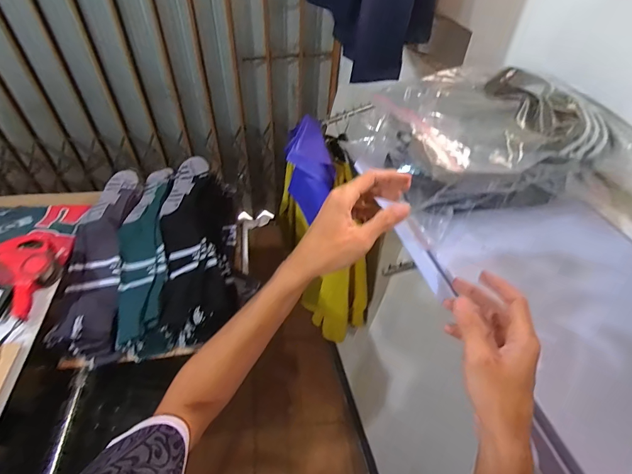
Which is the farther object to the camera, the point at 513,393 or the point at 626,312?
the point at 626,312

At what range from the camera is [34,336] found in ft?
2.307

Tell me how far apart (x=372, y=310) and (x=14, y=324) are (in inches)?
41.15

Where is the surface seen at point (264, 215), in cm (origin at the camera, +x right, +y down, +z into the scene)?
(-33.6, -13.3, 227.2)

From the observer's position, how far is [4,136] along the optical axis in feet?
5.332

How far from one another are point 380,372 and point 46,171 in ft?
6.427

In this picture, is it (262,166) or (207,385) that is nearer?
(207,385)

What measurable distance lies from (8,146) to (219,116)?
1086 millimetres

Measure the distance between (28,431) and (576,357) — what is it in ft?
4.020

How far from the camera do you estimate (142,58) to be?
5.126 feet

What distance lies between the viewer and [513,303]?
38.9 cm

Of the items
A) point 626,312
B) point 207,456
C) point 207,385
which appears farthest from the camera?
point 207,456

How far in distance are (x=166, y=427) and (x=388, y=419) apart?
3.551 ft

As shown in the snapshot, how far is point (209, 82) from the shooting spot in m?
1.663

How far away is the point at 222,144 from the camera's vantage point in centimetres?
187.9

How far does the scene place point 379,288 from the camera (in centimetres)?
129.3

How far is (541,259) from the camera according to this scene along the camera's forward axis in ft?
1.851

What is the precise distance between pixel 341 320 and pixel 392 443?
43.9cm

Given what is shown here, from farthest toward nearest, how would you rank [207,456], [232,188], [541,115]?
[207,456] → [232,188] → [541,115]

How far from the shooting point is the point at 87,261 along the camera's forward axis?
873 mm

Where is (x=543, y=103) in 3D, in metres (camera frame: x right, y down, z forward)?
(0.341, -0.203, 0.586)

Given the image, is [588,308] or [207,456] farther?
[207,456]

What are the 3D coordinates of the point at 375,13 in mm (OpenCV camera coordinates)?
(100, -391, 647)
